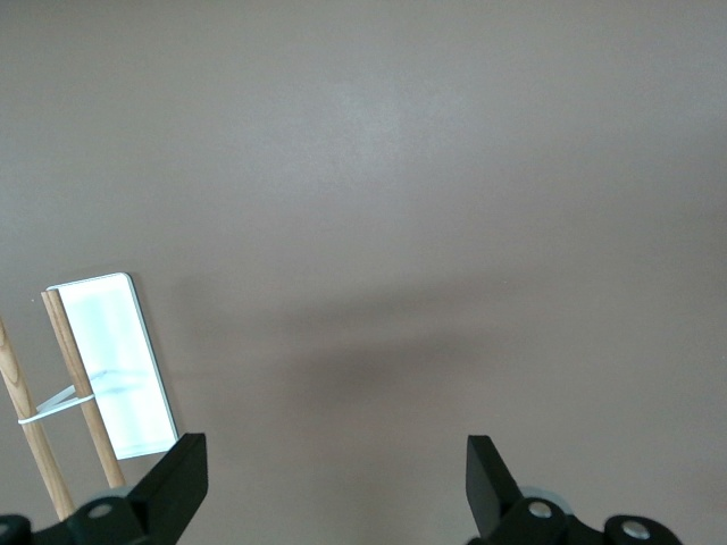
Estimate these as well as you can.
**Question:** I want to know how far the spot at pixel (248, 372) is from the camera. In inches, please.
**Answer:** From the lens, the spot at pixel (248, 372) is about 22.1 in away.

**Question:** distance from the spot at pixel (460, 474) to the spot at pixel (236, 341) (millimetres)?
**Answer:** From the spot at pixel (460, 474) to the spot at pixel (236, 341) it is 341 mm.

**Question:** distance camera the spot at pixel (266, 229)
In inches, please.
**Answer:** The range from the camera to the spot at pixel (266, 229) is 20.8 in.

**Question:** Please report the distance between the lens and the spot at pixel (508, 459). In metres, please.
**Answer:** Measured from the camera, the spot at pixel (508, 459) is 0.576 m away.

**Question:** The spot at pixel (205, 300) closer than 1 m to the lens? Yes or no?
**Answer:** Yes

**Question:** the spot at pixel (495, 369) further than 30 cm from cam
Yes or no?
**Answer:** Yes

